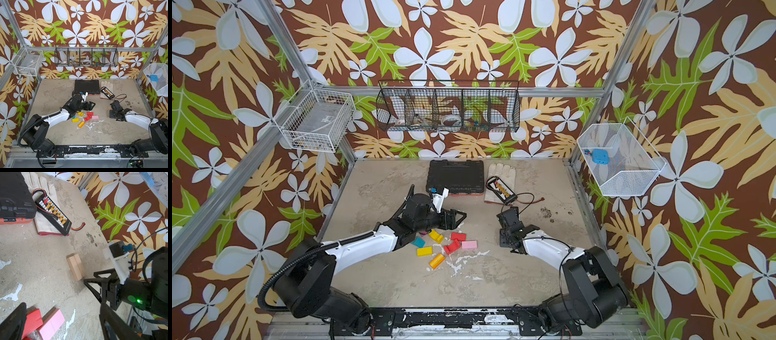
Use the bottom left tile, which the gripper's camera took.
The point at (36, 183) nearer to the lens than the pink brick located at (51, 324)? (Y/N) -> N.
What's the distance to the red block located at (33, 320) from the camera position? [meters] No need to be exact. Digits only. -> 0.17
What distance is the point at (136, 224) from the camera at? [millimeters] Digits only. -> 580
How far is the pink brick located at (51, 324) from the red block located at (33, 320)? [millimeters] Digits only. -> 43
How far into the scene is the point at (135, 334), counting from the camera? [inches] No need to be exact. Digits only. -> 3
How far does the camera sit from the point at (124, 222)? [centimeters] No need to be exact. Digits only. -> 61
